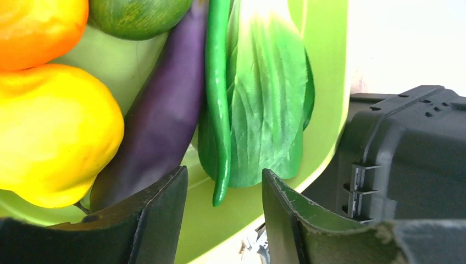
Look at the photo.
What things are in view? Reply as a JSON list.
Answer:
["light green container", "purple eggplant", "long green pod", "leafy green vegetable", "yellow rounded item", "orange rounded item", "dark green rounded item", "black case", "black gripper fingers"]
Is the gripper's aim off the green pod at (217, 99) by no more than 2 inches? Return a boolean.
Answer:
true
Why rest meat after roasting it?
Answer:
To keep it juicy
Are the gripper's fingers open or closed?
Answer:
Open
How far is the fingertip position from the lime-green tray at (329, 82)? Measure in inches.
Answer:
5.5
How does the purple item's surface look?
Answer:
It looks smooth and dark purple, without any printed pattern.
